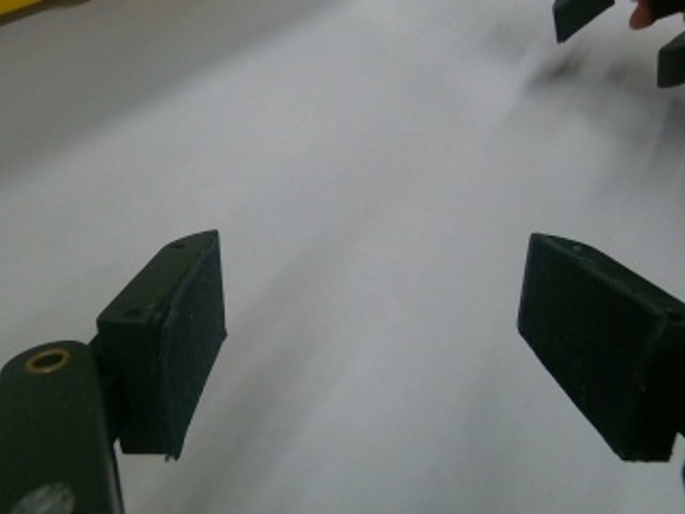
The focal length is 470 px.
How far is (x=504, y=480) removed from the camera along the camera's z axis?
0.158 meters

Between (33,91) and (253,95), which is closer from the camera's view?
(33,91)

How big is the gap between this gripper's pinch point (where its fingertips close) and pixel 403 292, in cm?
7.7

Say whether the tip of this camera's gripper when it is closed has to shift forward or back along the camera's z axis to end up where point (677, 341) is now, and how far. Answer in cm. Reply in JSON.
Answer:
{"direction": "back", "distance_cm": 4.1}

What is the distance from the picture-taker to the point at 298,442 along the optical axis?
14.5 centimetres

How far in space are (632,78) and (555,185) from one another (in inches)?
6.15

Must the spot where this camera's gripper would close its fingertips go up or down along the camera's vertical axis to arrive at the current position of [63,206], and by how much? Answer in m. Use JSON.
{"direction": "up", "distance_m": 0.020}

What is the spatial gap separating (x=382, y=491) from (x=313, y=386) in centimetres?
3.8

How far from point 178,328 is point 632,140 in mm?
314

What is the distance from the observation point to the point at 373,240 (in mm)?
196

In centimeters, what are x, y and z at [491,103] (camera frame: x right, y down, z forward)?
(8.7, -9.0, 27.4)

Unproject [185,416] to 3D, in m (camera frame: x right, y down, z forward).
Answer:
(-0.027, 0.027, 0.079)

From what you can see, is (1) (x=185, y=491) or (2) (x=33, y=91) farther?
(2) (x=33, y=91)

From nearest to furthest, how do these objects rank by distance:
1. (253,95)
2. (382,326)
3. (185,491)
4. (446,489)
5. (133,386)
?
(133,386)
(185,491)
(446,489)
(382,326)
(253,95)

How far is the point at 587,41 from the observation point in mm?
347

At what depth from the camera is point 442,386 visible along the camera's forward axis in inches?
6.65

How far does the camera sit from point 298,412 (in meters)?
0.149

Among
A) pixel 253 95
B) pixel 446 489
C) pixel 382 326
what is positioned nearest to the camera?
pixel 446 489

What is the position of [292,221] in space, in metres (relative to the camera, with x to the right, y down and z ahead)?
(-0.021, -0.014, 0.189)

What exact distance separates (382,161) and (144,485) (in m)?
0.163

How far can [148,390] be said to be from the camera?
70 mm

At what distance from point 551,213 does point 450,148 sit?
60 millimetres

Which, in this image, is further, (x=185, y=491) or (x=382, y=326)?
(x=382, y=326)

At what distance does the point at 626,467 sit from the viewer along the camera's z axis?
6.83 inches

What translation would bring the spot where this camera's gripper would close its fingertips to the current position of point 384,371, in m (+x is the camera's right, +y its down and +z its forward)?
(0.009, 0.039, 0.054)

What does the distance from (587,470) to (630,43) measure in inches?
13.28

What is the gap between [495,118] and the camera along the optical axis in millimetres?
268
